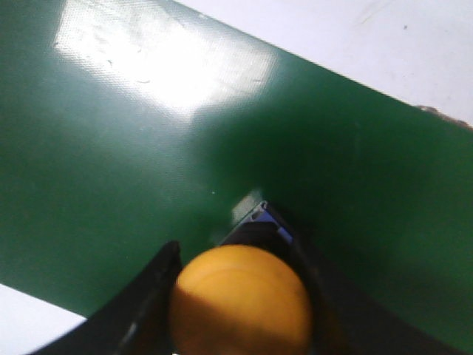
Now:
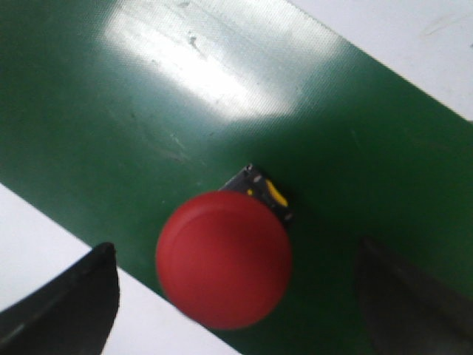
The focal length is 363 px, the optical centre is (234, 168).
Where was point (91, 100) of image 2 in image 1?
[31, 159]
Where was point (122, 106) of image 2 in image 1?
[65, 158]
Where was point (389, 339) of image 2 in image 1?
on the gripper
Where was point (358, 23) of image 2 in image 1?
[292, 24]
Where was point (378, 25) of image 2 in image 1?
[312, 22]
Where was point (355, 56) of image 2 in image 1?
[293, 64]
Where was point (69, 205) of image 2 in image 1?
[31, 273]
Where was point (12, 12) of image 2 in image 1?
out of view
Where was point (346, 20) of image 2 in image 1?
[280, 23]
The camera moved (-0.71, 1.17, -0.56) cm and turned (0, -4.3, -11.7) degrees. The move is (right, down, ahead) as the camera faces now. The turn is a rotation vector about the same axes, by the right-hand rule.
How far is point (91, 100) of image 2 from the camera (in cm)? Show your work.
Match in image 1: (31, 159)
Lens distortion: small
Without the rotation = (31, 159) rotated by (0, 4.3, 11.7) degrees = (71, 123)
Shift in y = 123 - 100 = 23 px
Pixels from centre = 123 - 168 = -45 px
Depth = (focal length × move down - pixels from centre × move ahead) / shift = (363 × 1.17 - (-45) × (-0.56)) / 23 = (424.71 - 25.2) / 23 = 399.51 / 23 = 17.4 cm
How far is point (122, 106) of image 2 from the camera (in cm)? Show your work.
Match in image 1: (65, 158)
Lens distortion: small
Without the rotation = (65, 158) rotated by (0, 4.3, 11.7) degrees = (102, 128)
Shift in y = 128 - 106 = 22 px
Pixels from centre = 128 - 168 = -40 px
Depth = (focal length × move down - pixels from centre × move ahead) / shift = (363 × 1.17 - (-40) × (-0.56)) / 22 = (424.71 - 22.4) / 22 = 402.31 / 22 = 18.3 cm
